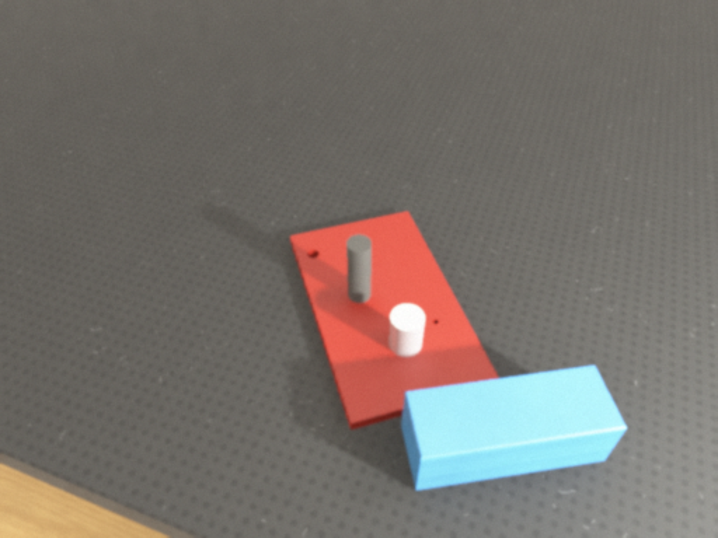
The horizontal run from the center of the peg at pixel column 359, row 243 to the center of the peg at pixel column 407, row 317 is 2.1 in.
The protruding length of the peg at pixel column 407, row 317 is 1.1 in.
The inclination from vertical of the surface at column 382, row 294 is 90 degrees.
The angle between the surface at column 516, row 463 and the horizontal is 90 degrees.
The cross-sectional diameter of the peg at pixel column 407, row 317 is 0.8 in.
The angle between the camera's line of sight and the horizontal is 47 degrees.
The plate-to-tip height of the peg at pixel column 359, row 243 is 2.0 in.
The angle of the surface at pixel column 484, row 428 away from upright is 90 degrees.
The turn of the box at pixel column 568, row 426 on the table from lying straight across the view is 9 degrees.
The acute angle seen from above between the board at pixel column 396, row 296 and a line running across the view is 73 degrees.
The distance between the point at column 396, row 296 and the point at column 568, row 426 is 5.9 in.
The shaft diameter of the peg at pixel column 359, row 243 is 0.7 in.
